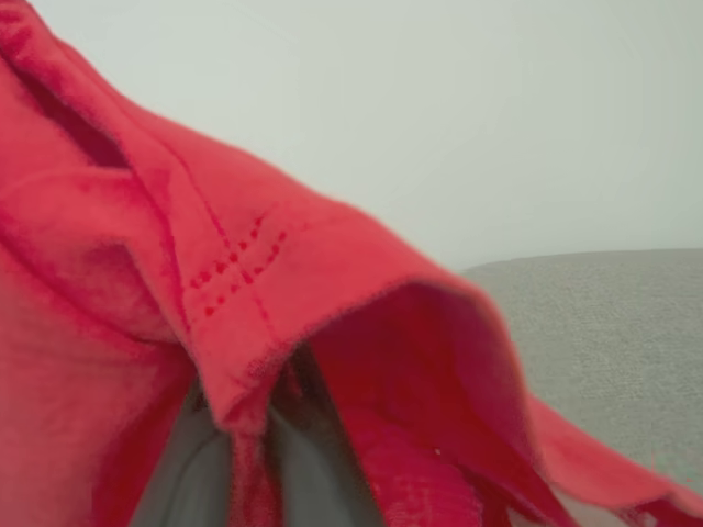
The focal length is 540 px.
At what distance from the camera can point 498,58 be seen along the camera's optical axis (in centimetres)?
48.9

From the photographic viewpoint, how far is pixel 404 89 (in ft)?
1.666

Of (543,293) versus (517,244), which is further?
(517,244)

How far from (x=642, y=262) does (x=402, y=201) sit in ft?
0.665

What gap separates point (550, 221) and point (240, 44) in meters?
0.326

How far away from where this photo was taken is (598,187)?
53.0 cm

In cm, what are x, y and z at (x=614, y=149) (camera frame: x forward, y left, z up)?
(51.4, -21.4, 9.2)

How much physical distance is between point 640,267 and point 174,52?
1.460 ft

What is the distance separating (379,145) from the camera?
0.534 m

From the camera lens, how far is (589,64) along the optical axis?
1.591 feet

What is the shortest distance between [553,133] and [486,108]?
0.059m

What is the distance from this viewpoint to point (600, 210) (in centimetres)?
53.9

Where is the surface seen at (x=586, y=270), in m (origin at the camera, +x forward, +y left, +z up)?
(0.492, -0.187, -0.008)

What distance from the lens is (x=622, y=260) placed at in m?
0.517

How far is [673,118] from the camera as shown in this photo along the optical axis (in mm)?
498

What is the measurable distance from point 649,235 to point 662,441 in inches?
11.34

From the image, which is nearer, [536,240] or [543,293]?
[543,293]

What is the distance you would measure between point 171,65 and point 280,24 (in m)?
0.112

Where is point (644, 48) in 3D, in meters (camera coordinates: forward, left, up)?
(0.475, -0.217, 0.161)

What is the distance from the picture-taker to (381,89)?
50.9 cm
